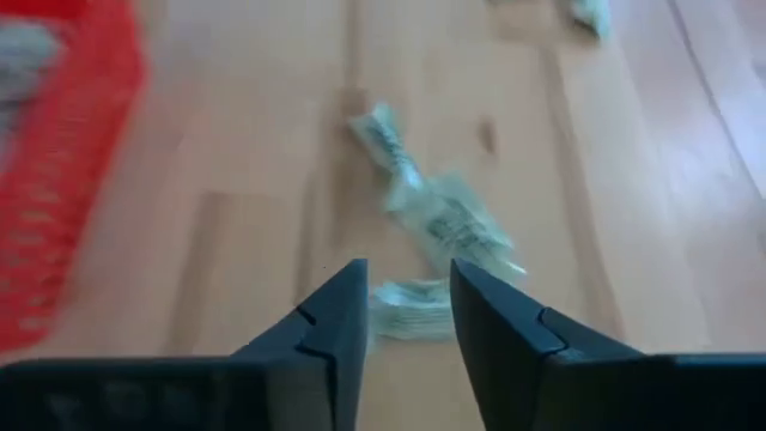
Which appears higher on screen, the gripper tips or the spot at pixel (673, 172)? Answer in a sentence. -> In the image, the spot at pixel (673, 172) appears higher than the gripper tips.
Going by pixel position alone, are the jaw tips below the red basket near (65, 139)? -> Yes.
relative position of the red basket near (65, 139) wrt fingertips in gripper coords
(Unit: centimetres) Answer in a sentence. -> The end effector reaches the red basket with its fingertips after moving 11.0 centimetres to the left, 3.5 centimetres up and 2.6 centimetres forward.
